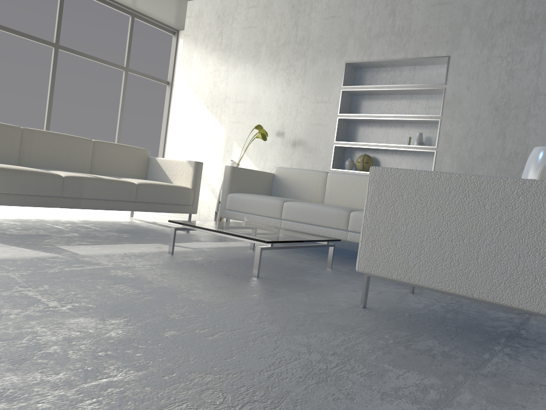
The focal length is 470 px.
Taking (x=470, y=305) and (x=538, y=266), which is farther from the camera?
(x=470, y=305)

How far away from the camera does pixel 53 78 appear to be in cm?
543

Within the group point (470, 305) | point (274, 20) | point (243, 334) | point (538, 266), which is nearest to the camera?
point (243, 334)

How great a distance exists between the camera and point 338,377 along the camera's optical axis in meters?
1.19

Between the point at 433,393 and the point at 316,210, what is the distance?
2.30m

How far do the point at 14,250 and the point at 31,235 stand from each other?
1.70 ft

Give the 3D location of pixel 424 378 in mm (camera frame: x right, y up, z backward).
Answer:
(404, -464, -1264)

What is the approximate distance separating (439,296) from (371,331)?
984 mm

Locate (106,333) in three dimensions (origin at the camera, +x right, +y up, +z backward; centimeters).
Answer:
(-46, -35, -130)

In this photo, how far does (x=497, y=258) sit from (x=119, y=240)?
2.21 m

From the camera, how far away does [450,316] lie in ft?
6.75

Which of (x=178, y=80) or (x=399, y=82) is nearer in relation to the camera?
(x=399, y=82)

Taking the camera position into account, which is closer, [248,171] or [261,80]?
[248,171]

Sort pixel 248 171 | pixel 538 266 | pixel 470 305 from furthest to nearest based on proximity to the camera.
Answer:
1. pixel 248 171
2. pixel 470 305
3. pixel 538 266

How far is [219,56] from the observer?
5219 mm

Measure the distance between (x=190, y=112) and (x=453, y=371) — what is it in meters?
4.62

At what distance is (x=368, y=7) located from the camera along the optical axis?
165 inches

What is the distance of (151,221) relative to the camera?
441 cm

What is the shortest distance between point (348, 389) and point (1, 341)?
84cm

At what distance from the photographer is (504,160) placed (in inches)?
137

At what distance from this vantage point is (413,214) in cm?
181

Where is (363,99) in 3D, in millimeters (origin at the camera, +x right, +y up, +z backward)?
(843, 987, -4411)

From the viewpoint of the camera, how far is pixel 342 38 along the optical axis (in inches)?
170
